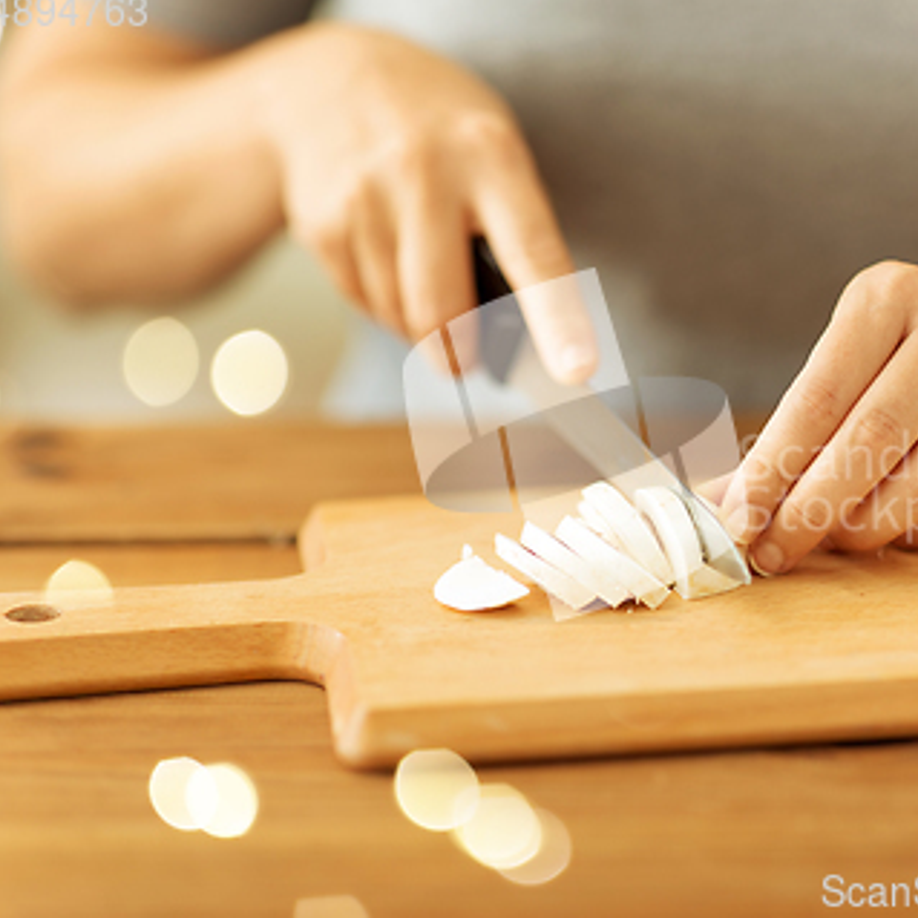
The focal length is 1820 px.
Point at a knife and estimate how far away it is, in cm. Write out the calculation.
Position in the image: (582, 412)
Edges: (473, 240), (746, 582)
Size in pixels = sqrt((746 - 473)**2 + (582 - 240)**2) = 438 px
True size ~ 13.2 cm
Distance = focal length * true size / size in pixels = 1820 * 13.2 / 438 = 54.8 cm
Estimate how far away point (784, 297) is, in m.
0.684
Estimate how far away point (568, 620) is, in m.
0.486
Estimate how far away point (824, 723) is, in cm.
44.8
